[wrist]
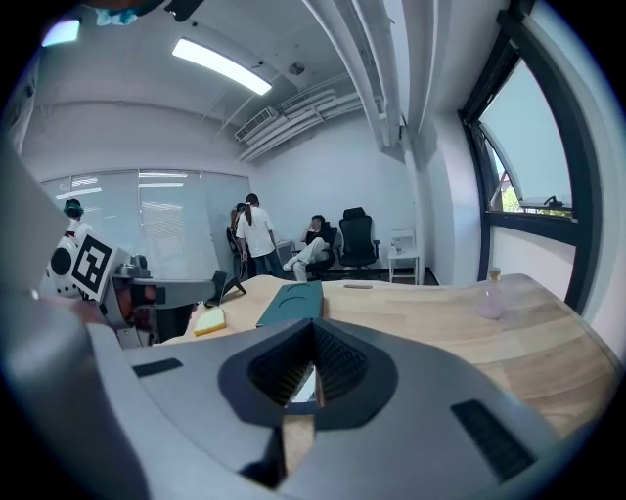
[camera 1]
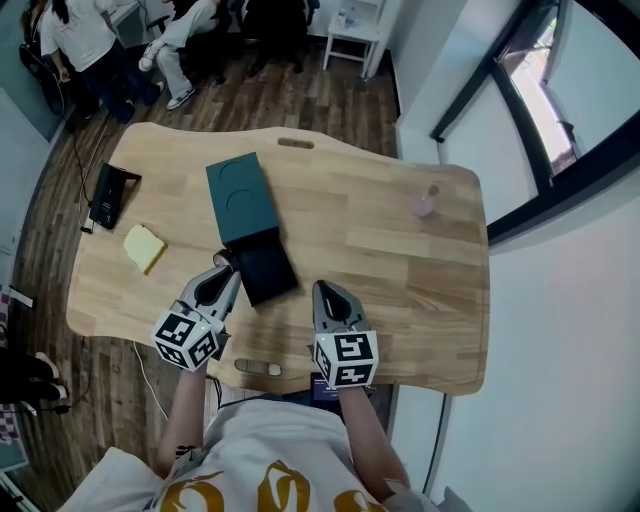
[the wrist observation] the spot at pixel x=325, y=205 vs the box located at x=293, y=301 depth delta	2.22 metres
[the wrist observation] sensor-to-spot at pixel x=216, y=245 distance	2.52 metres
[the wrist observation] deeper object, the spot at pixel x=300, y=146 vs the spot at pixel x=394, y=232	The spot at pixel x=300, y=146
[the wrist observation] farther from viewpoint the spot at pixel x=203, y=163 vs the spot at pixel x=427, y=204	The spot at pixel x=203, y=163
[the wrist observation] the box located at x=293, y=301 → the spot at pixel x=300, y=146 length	3.09 metres
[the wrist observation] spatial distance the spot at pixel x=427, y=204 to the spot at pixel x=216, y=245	3.55 metres
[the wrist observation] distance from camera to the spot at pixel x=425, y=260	1.97 metres
